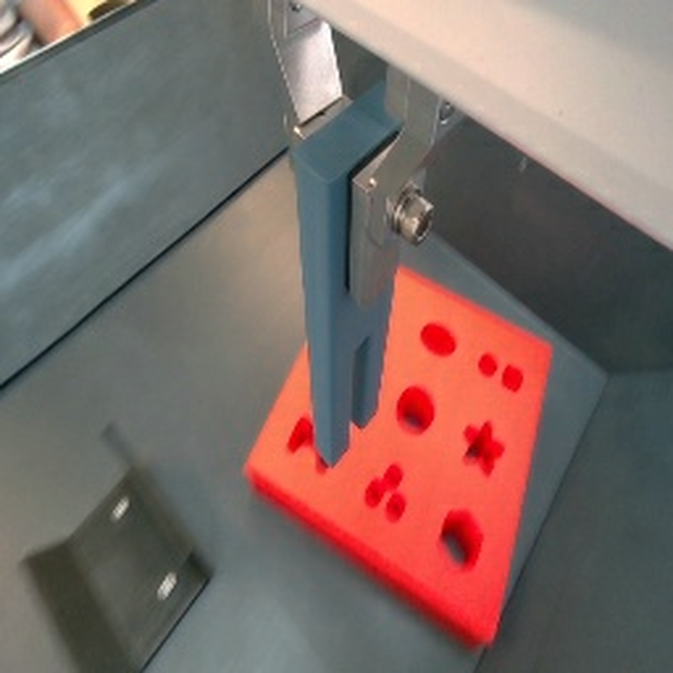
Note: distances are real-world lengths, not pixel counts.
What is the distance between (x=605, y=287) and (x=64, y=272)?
612 mm

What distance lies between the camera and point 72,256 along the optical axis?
1.587 ft

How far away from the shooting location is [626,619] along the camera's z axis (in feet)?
0.993

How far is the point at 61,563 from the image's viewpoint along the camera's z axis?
1.191ft

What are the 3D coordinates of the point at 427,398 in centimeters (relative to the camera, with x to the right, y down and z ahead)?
(9.7, 4.6, 40.6)

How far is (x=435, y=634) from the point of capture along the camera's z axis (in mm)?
359

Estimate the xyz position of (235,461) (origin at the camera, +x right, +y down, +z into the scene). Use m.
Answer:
(-0.097, 0.097, 0.424)

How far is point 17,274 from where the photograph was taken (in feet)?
1.501

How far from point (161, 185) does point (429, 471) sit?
1.400 ft

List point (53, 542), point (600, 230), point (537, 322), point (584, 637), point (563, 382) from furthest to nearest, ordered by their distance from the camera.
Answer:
point (537, 322)
point (563, 382)
point (600, 230)
point (53, 542)
point (584, 637)

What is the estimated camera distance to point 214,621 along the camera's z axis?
1.188ft

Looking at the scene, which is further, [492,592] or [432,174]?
[432,174]

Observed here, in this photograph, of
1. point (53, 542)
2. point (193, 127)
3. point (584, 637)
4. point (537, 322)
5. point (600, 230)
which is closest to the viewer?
point (584, 637)

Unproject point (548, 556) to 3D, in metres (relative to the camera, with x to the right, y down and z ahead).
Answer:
(0.200, 0.150, 0.371)

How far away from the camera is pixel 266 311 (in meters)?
0.504

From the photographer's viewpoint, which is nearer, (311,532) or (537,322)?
(311,532)

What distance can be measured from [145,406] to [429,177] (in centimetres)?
40.3

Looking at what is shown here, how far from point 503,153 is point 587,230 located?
0.353 feet

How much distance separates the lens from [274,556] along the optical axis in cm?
38.6

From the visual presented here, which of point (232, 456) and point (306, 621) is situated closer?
point (306, 621)

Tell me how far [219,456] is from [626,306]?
44.5cm

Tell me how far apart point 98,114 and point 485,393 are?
50.9 centimetres

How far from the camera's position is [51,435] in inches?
17.04
